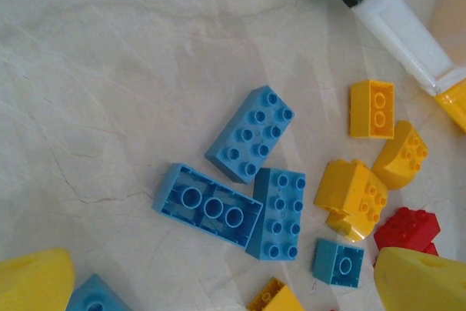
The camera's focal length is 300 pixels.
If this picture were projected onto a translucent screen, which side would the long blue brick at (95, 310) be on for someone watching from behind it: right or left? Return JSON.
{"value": "right"}
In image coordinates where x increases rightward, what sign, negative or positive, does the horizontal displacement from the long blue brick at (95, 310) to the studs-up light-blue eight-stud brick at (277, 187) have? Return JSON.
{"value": "positive"}
